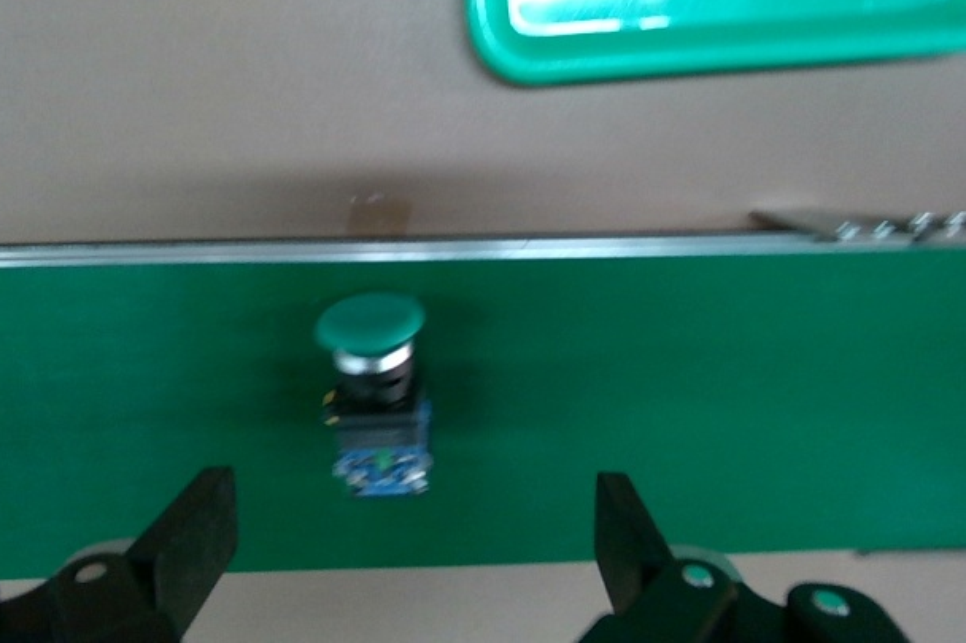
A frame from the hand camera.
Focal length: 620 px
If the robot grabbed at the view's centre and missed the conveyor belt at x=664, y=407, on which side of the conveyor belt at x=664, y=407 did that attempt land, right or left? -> left
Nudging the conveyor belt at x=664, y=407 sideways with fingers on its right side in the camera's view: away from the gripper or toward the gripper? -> toward the gripper
